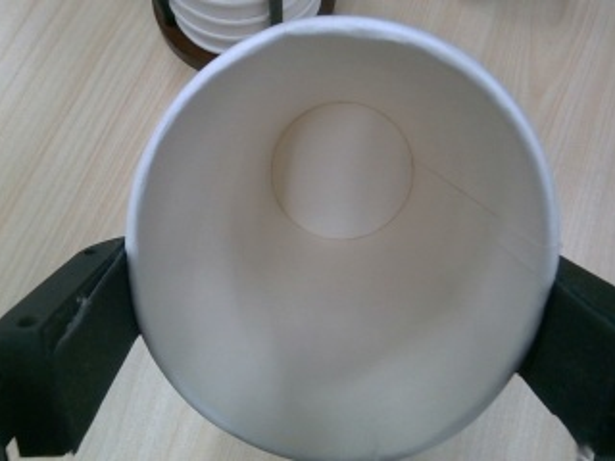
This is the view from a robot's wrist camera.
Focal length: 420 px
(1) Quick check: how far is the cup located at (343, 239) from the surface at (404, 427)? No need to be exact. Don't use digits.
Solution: seven centimetres
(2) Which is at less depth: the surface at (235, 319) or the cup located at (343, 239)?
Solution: the surface at (235, 319)
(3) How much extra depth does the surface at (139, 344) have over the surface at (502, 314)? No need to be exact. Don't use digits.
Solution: twelve centimetres
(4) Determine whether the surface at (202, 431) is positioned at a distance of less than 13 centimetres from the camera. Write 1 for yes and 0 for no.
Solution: 0
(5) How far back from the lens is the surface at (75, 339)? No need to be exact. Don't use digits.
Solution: six centimetres
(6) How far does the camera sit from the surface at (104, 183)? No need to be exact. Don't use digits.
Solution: twenty-two centimetres
